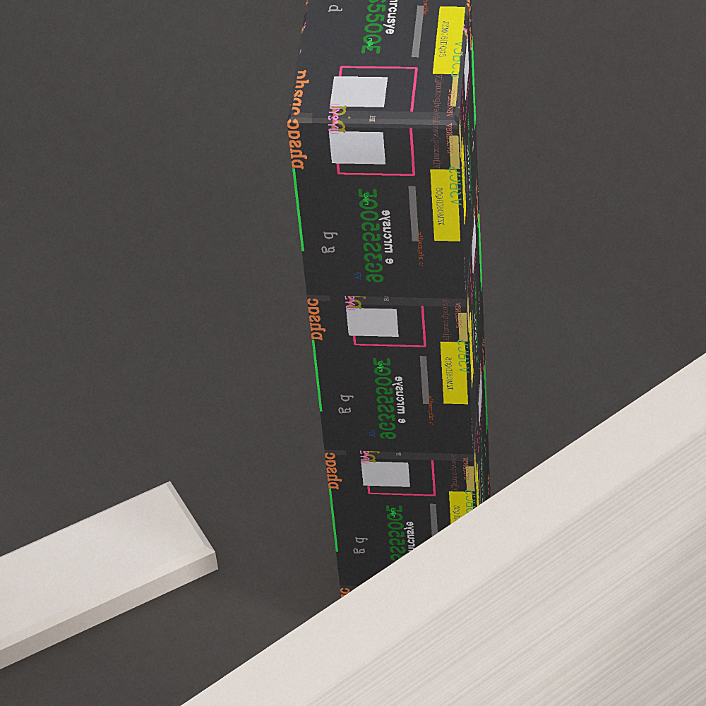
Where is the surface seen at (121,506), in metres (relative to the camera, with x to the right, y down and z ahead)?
(-0.066, 0.044, 0.734)

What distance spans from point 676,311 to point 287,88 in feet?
0.54

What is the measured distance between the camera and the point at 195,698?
1.424 feet

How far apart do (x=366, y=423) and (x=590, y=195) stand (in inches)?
8.04

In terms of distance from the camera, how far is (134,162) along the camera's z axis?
847 mm

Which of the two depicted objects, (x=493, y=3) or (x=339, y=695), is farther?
(x=493, y=3)

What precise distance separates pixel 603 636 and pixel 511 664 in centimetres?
2.6

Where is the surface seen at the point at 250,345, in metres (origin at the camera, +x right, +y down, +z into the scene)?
(-0.032, -0.002, 0.789)

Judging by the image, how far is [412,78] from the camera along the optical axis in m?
0.57

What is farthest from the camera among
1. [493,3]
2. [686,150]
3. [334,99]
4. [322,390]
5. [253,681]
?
[493,3]

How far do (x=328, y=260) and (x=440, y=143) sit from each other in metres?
0.05

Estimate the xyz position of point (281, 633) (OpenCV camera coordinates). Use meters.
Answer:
(-0.020, 0.078, 0.715)

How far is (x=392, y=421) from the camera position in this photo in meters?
0.64

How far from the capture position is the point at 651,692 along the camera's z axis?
1.704 ft

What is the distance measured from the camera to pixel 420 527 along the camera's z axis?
674 mm

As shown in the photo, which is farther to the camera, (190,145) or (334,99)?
(190,145)

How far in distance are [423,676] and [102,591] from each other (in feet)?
0.89

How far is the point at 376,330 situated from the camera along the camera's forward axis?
0.62 metres

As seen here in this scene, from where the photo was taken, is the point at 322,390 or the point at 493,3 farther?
the point at 493,3

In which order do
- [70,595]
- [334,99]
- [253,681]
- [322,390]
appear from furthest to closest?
[70,595] → [322,390] → [334,99] → [253,681]

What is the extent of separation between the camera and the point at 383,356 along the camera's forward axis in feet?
2.05

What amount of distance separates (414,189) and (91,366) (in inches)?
9.07

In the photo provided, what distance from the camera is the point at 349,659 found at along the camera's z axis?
437 millimetres
